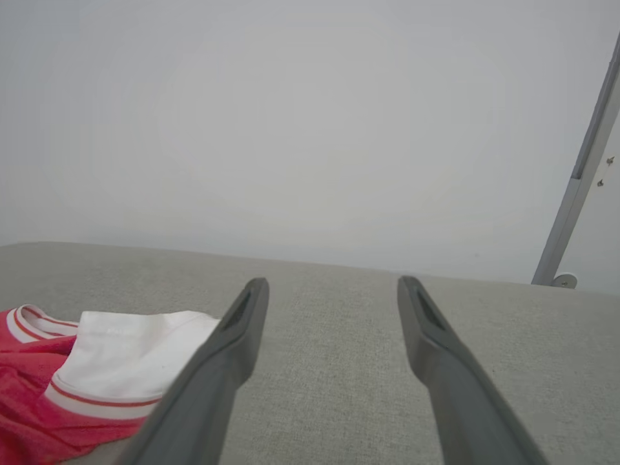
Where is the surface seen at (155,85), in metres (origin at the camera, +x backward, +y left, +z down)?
(-0.535, 0.255, -0.243)

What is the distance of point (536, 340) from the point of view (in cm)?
30.5

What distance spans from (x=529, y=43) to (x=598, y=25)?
3.29 inches

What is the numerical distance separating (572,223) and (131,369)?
0.70 m

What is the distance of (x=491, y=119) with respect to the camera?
454mm

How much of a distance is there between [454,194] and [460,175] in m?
0.03

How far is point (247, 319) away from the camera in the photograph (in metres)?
0.09

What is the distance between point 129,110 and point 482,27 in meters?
0.57

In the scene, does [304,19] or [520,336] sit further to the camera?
[304,19]

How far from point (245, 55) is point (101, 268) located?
1.232ft

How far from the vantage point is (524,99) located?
0.43 metres

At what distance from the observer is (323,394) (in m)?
0.26

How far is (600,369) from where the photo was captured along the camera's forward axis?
0.890 feet

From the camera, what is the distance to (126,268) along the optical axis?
18.04 inches

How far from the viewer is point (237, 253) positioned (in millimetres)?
660

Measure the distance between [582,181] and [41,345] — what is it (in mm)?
754

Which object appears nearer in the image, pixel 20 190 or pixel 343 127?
pixel 343 127

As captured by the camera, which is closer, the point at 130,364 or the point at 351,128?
the point at 130,364

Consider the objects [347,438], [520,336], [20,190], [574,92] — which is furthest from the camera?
[20,190]

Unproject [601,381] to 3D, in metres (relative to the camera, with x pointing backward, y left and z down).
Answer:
(-0.260, -0.255, 0.131)

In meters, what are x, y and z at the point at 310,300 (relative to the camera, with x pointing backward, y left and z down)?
(-0.368, -0.001, 0.078)

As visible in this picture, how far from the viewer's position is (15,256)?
0.52 metres

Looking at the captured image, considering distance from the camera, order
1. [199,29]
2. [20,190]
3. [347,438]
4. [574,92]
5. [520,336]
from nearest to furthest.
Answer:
[347,438], [520,336], [574,92], [199,29], [20,190]
